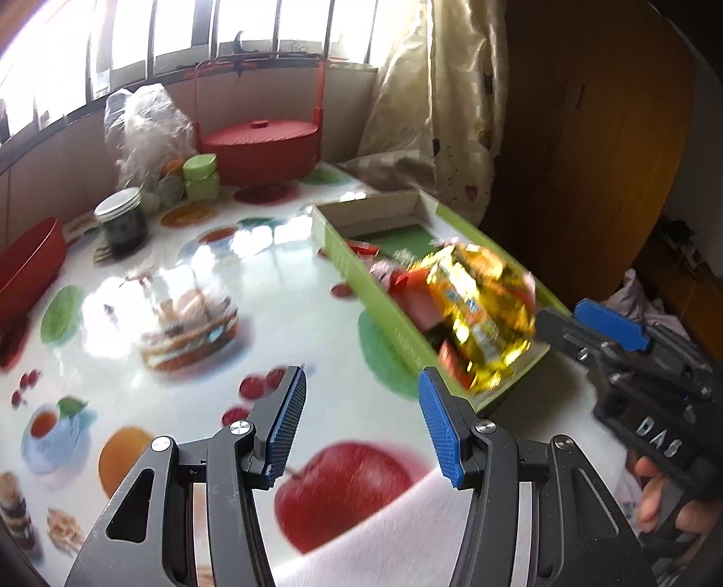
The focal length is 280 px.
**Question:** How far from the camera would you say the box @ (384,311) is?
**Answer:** About 20 cm

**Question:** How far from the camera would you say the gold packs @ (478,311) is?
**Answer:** About 20 cm

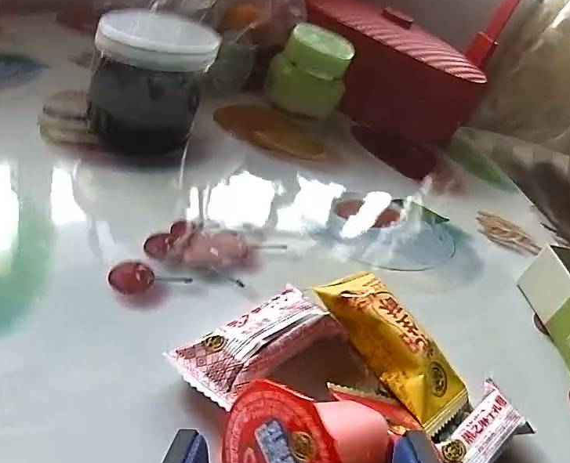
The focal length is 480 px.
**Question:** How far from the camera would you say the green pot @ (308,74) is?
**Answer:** About 33 cm

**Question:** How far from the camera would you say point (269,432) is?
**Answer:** About 12 cm

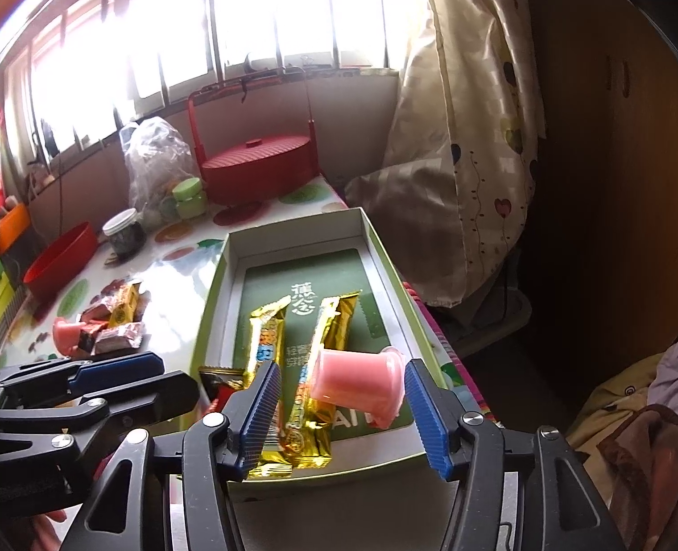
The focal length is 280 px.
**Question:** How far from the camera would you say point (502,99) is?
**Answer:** About 38 cm

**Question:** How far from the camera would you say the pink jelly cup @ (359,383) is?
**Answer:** About 12 cm

